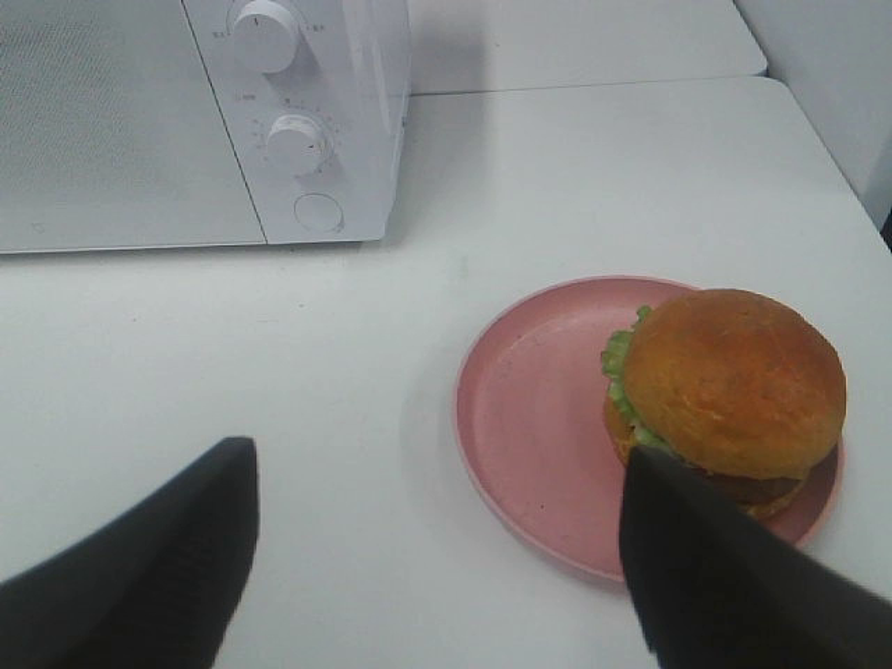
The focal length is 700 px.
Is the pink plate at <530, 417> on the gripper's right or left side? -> right
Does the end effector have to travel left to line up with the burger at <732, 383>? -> No.
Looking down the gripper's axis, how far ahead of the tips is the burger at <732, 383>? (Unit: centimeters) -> 17.1 cm ahead.
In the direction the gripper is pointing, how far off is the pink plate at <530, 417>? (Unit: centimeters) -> Still 26.7 cm.
